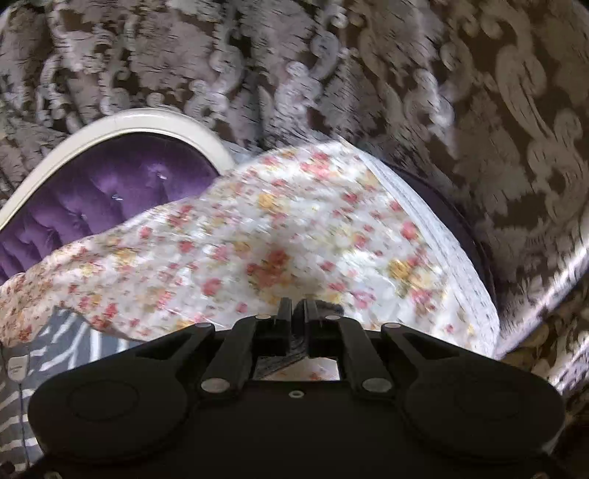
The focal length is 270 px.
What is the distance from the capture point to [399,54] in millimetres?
300

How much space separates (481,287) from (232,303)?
0.937 feet

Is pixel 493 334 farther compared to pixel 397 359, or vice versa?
pixel 493 334

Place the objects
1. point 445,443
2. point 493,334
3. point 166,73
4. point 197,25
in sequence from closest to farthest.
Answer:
point 445,443, point 493,334, point 197,25, point 166,73

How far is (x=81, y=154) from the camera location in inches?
15.41

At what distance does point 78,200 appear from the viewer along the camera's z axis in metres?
0.418

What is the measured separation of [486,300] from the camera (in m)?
0.249

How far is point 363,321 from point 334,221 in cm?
14.5

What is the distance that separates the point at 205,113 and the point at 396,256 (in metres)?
0.420

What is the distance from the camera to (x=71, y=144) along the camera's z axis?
1.242ft

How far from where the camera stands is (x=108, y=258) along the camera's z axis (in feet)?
1.260

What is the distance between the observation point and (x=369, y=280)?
289 millimetres

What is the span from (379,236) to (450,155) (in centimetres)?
16.1

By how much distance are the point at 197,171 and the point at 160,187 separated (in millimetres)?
78

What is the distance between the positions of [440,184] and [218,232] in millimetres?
342

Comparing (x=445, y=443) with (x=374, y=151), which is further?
(x=374, y=151)

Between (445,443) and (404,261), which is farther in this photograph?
(404,261)

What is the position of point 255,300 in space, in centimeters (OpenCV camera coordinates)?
(-4.7, 6.5, 29.5)

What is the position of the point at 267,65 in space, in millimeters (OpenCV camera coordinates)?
(-52, -299, 396)

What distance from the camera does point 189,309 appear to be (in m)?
0.298

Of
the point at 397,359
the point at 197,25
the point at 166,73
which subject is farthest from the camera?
the point at 166,73

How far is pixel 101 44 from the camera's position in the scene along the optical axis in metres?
0.300

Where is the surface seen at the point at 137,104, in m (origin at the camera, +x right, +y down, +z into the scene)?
(-0.310, -0.263, 0.416)
